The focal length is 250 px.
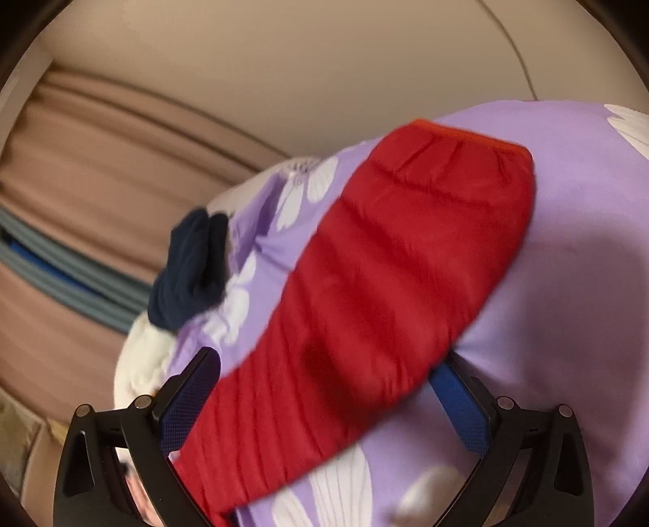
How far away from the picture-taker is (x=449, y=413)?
0.083 metres

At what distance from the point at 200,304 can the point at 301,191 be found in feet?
0.871

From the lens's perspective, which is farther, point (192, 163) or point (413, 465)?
point (192, 163)

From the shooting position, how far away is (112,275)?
95.6 centimetres

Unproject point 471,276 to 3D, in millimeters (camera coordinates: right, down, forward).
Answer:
(65, -1, 96)

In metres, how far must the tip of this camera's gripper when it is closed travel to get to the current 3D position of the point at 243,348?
0.233

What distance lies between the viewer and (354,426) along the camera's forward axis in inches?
4.67

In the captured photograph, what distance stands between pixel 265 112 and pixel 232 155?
364mm

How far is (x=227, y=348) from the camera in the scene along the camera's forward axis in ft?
1.249

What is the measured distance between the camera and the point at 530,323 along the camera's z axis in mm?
78

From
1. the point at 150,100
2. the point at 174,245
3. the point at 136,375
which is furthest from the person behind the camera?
the point at 150,100

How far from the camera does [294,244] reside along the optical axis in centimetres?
28.8

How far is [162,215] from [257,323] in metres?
1.093

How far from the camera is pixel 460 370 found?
0.276ft

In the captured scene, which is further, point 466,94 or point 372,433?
point 466,94

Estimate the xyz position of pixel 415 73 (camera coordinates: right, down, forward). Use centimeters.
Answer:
(21.4, -47.5, 40.9)

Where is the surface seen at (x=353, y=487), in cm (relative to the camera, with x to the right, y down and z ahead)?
(1.9, 13.5, 11.7)

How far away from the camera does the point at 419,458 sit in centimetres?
9.6

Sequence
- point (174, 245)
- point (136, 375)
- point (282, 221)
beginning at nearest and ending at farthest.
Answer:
point (282, 221)
point (174, 245)
point (136, 375)

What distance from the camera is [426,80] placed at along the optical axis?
41.6 centimetres

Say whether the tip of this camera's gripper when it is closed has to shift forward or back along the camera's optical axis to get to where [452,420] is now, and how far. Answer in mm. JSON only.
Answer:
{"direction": "back", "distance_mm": 51}

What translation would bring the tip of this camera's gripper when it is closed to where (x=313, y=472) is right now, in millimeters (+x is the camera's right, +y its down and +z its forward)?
(-9, 112, 19)

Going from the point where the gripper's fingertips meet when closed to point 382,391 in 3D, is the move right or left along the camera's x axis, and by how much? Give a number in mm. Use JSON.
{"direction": "right", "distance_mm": 27}

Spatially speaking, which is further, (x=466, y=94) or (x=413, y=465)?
(x=466, y=94)

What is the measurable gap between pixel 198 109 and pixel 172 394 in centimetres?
144.2

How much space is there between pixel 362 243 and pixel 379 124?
0.730 meters

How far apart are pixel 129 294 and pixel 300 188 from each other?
1215 millimetres
